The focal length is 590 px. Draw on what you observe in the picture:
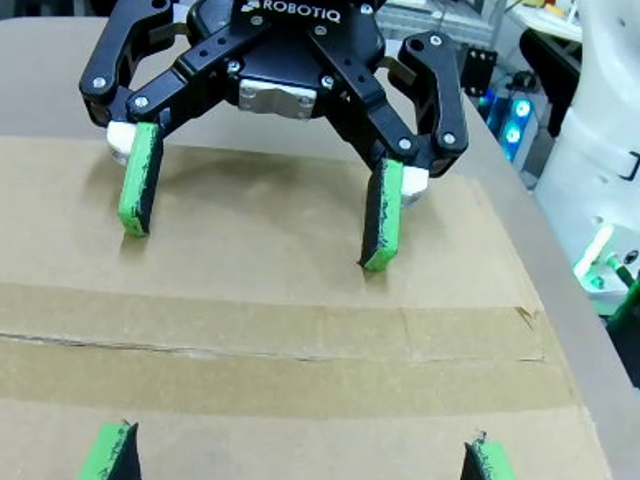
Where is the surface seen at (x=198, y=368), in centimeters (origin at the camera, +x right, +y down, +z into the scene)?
(-3.5, 3.6, 16.4)

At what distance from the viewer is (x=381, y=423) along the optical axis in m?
0.159

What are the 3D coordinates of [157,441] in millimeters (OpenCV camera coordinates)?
(-42, 51, 143)

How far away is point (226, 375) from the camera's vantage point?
16.4 centimetres

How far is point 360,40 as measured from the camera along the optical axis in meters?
0.224

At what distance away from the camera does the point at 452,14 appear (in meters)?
1.827

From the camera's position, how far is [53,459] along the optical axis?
0.131 m

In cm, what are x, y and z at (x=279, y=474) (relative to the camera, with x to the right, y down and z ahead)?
(-1.0, 5.8, 14.0)

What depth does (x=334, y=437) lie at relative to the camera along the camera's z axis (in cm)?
15.1

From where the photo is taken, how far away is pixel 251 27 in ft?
0.719

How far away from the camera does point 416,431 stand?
0.520 ft

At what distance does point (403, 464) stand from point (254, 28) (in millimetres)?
163

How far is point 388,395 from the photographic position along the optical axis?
167 millimetres
